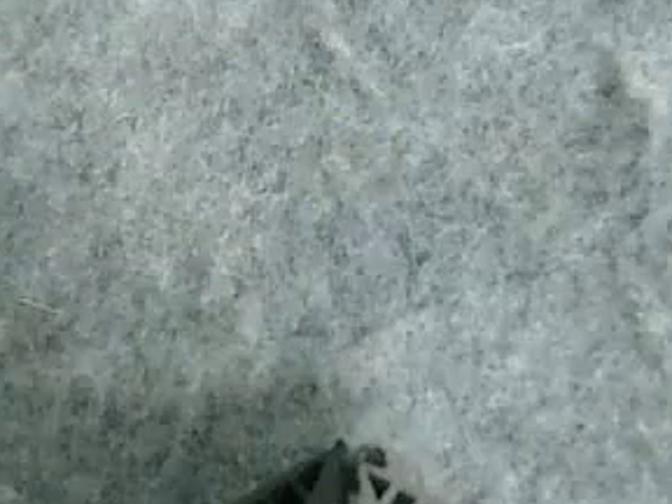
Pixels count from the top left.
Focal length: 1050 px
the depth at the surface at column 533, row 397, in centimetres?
13.3 cm

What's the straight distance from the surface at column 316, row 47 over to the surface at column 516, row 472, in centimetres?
6.3 cm

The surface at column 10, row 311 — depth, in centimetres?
14.8 cm

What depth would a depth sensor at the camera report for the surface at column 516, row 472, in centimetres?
13.2 cm

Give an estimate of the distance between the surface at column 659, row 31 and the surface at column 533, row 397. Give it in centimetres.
5.1 cm

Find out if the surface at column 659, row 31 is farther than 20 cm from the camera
no

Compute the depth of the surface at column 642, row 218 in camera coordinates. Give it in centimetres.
13.4 cm

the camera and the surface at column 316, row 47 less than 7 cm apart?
no

